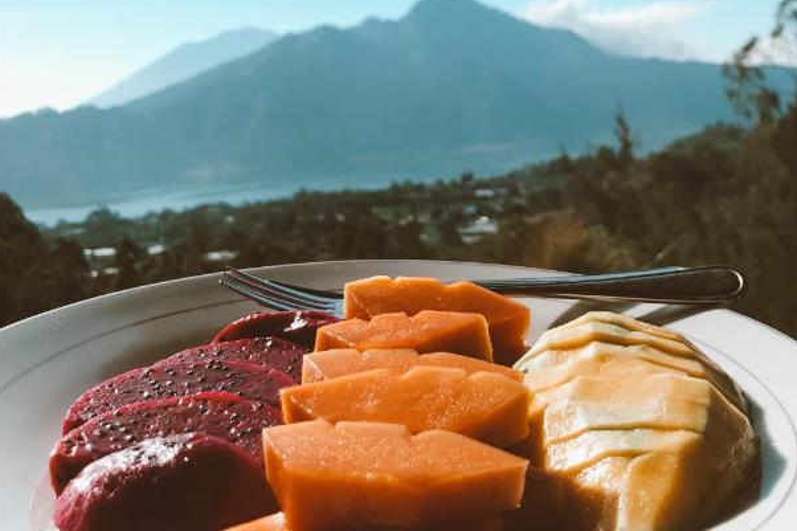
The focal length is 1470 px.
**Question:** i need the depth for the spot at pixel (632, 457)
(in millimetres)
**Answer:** The distance from the camera to the spot at pixel (632, 457) is 393 millimetres.

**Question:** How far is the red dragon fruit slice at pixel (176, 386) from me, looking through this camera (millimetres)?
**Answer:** The range from the camera to the red dragon fruit slice at pixel (176, 386) is 470 millimetres.

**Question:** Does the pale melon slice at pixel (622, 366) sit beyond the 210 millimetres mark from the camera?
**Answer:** Yes

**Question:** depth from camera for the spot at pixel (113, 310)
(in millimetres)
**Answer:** Seen from the camera, the spot at pixel (113, 310) lies at a depth of 541 millimetres.

